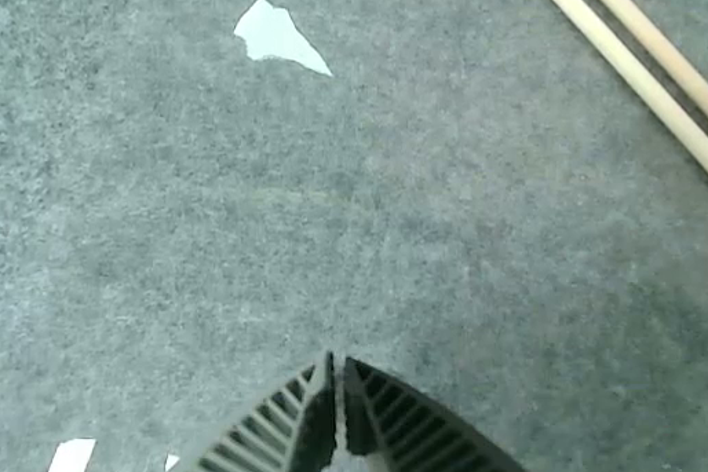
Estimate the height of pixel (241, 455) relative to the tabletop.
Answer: 7.7 cm.
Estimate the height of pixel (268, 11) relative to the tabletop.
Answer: 0.0 cm.
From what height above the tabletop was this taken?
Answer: 17.7 cm.
